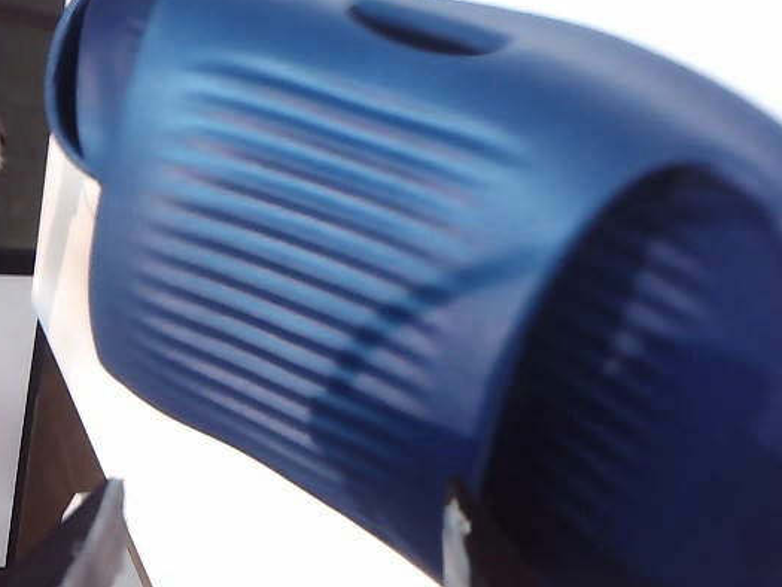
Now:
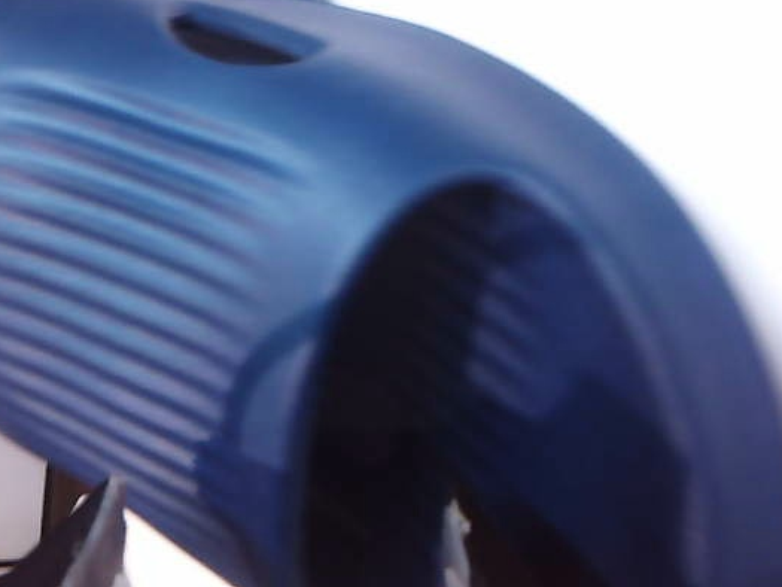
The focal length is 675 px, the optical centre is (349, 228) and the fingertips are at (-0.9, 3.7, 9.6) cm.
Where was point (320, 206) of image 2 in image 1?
[537, 182]
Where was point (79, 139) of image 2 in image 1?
[281, 117]
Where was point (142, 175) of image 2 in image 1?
[344, 151]
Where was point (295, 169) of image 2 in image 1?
[509, 149]
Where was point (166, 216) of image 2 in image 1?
[369, 191]
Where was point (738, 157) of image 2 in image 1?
out of view
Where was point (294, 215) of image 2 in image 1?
[509, 192]
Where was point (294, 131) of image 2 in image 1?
[498, 116]
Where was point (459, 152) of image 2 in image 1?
[667, 140]
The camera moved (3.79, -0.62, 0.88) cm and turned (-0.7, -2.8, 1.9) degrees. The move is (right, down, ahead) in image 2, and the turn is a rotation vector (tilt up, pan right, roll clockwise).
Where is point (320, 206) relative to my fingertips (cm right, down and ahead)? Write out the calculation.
Same point in image 1: (537, 182)
Lens distortion: small
With the camera's turn undone = (537, 182) rotated by (0.7, 2.8, -1.9) degrees = (571, 166)
Shift in x = 571 − 320 = 251 px
Pixels from centre = 571 − 349 = 222 px
Depth = (focal length × move right − pixels from centre × move ahead) ÷ shift = (675 × 3.79 − 222 × 0.88) ÷ 251 = (2558.25 − 195.36) ÷ 251 = 2362.89 ÷ 251 = 9.4 cm
Right of the camera = (x − centre x) × depth ÷ focal length = (320 − 349) × 9.4 ÷ 675 = -0.4 cm
Down from the camera = (y − centre y) × depth ÷ focal length = (206 − 228) × 9.4 ÷ 675 = -0.3 cm
Offset = (right, down, depth) − fingertips = (-0.4, -0.3, 9.4) − (-0.9, 3.7, 9.6) = (0.5, -4.0, -0.2) cm
Is that point where the fingertips would close? no
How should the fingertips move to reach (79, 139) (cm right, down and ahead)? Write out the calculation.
Same point in image 1: (281, 117)
Lens distortion: small
With the camera's turn undone = (281, 117) rotated by (0.7, 2.8, -1.9) degrees = (310, 111)
Shift in x = 310 − 79 = 231 px
Pixels from centre = 310 − 349 = -39 px
Depth = (focal length × move right − pixels from centre × move ahead) ÷ shift = (675 × 3.79 − (-39) × 0.88) ÷ 231 = (2558.25 − (-34.32)) ÷ 231 = 2592.57 ÷ 231 = 11.2 cm
Right of the camera = (x − centre x) × depth ÷ focal length = (79 − 349) × 11.2 ÷ 675 = -4.5 cm
Down from the camera = (y − centre y) × depth ÷ focal length = (139 − 228) × 11.2 ÷ 675 = -1.5 cm
Offset = (right, down, depth) − fingertips = (-4.5, -1.5, 11.2) − (-0.9, 3.7, 9.6) = (-3.6, -5.2, 1.6) cm
Is that point where the fingertips would close? no
